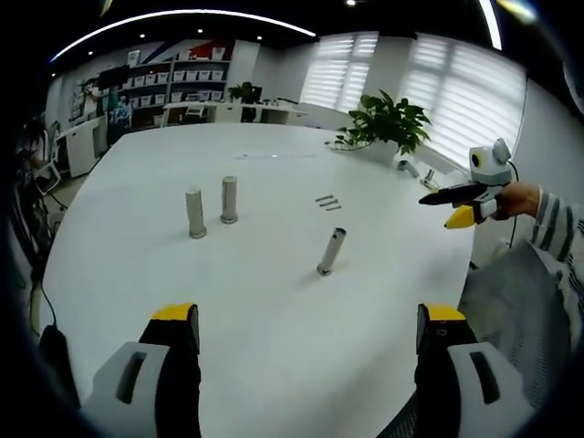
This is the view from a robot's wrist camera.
Looking at this photo, is point (x=414, y=186) or point (x=176, y=200) farther from where the picture was taken?
1) point (x=414, y=186)
2) point (x=176, y=200)
1) point (x=414, y=186)

Distance from point (x=176, y=200) to point (x=262, y=344)?
1) 168 mm
2) 265 mm
2) 265 mm

Ranking point (x=255, y=70) and point (x=249, y=128) by distance from the camera, which comes out farther?
1) point (x=249, y=128)
2) point (x=255, y=70)
2) point (x=255, y=70)

